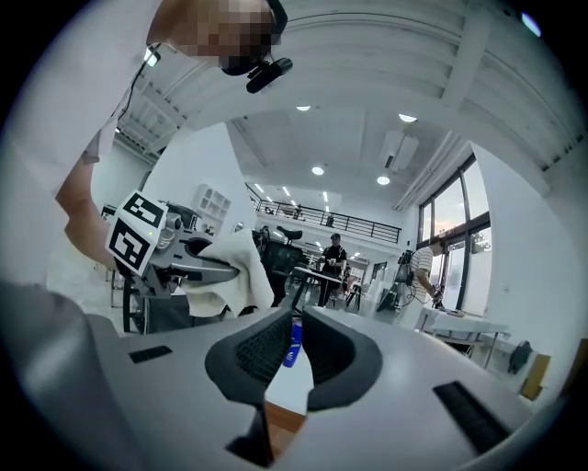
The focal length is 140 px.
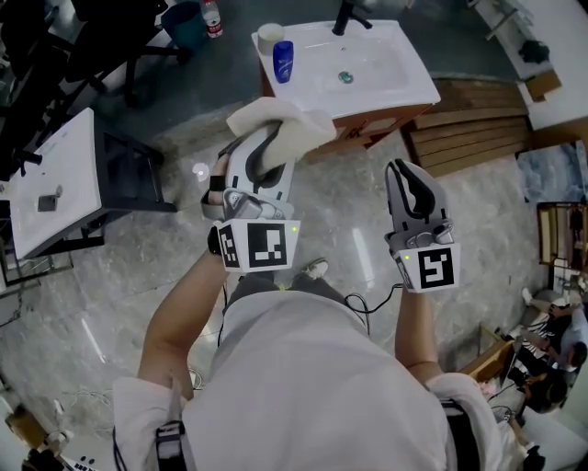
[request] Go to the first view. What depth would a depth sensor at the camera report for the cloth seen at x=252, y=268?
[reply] 0.21 meters
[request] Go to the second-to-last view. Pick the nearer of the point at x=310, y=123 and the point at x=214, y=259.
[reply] The point at x=214, y=259
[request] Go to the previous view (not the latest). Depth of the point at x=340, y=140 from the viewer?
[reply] 4.76 meters
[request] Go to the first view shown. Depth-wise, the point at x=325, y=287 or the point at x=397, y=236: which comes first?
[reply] The point at x=325, y=287
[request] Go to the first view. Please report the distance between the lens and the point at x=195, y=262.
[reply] 0.18 meters
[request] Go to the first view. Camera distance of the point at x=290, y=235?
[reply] 1.81 meters
